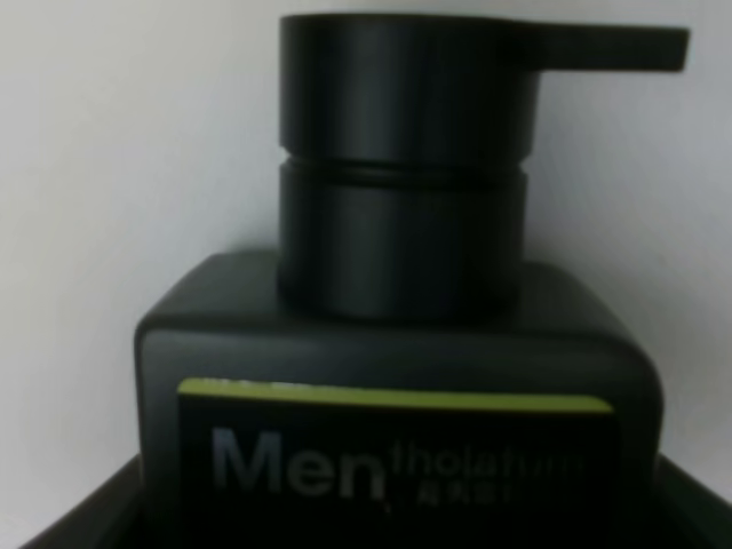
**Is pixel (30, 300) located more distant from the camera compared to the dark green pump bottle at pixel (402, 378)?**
yes

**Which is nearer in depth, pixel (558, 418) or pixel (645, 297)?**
Pixel (558, 418) is closer.

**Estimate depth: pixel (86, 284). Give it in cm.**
It's roughly 9.7cm from the lens.

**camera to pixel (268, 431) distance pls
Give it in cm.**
6.5cm or so.

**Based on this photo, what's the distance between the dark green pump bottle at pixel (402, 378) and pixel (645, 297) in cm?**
I'd say 5.1cm.

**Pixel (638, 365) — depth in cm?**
It's roughly 6.4cm from the lens.

